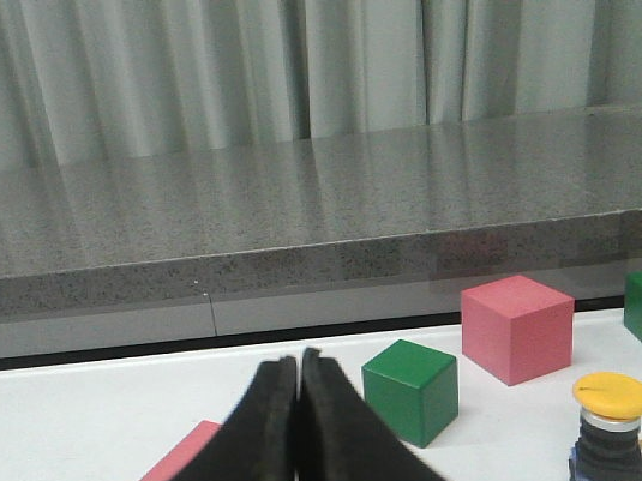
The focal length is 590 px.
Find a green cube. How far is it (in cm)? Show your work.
Pixel: (411, 389)
Edges: (381, 351), (452, 421)
Size in pixels = √((452 - 381)² + (421 - 351)²) = 100 px
Actual size ≈ 6.9 cm
Distance from the camera = focal length · actual size / size in pixels = 590 · 6.9 / 100 = 40.7 cm
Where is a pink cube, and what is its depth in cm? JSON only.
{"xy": [516, 328], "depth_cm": 43.9}
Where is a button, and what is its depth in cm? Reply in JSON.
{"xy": [610, 448], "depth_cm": 32.0}
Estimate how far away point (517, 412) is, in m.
0.428
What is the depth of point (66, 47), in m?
1.065
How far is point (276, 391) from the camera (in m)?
0.101
